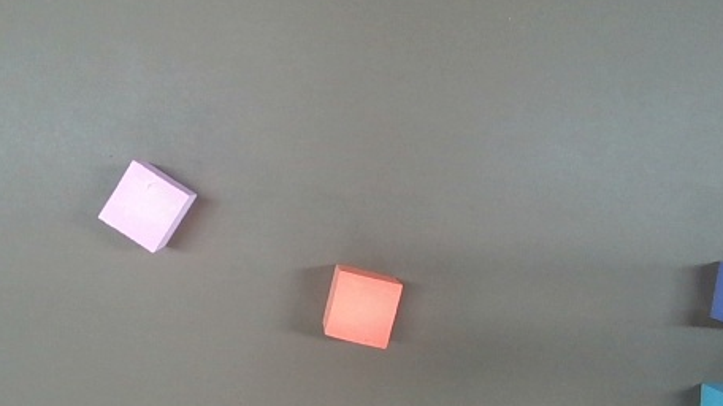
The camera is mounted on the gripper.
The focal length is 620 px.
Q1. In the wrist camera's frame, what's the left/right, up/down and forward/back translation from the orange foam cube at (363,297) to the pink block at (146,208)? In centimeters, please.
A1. Left: 19.8cm, then up: 8.1cm, then back: 0.7cm.

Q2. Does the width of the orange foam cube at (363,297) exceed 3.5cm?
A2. Yes.

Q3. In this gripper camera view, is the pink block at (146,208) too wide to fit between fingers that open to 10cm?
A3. No.

